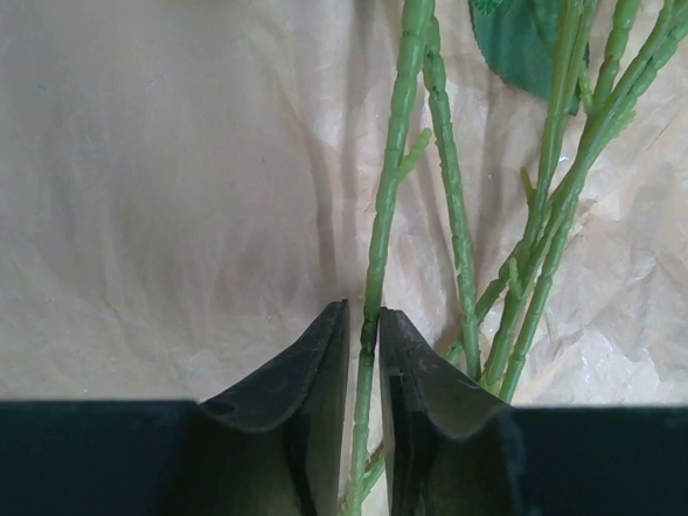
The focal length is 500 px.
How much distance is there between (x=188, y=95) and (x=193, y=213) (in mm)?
31

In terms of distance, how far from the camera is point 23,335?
0.138m

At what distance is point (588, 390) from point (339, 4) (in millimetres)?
150

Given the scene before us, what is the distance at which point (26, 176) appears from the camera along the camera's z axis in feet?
0.428

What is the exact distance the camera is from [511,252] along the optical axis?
0.524ft

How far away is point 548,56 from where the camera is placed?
14.7 cm

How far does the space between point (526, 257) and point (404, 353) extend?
0.066m

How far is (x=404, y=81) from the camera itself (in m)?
0.138

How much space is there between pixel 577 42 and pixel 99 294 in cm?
14.6

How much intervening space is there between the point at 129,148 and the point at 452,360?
0.114 meters

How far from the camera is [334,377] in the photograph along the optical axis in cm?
10.5

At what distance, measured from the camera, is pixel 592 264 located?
0.166 meters

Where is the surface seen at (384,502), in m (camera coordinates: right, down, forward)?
(0.015, 0.087, 0.177)

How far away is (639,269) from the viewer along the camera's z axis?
17.0 centimetres

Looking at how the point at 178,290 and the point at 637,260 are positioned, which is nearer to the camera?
the point at 178,290

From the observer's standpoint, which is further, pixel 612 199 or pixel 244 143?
pixel 612 199

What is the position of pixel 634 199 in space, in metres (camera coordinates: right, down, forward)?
(0.101, -0.020, 0.168)

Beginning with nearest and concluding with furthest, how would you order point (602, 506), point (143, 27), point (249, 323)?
point (602, 506) → point (143, 27) → point (249, 323)

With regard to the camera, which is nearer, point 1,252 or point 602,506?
point 602,506

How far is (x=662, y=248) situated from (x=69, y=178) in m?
0.190

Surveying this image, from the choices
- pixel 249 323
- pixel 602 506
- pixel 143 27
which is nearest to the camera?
pixel 602 506

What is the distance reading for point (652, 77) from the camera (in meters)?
0.138

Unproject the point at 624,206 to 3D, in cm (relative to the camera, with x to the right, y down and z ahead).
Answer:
(9.7, -1.8, 16.7)
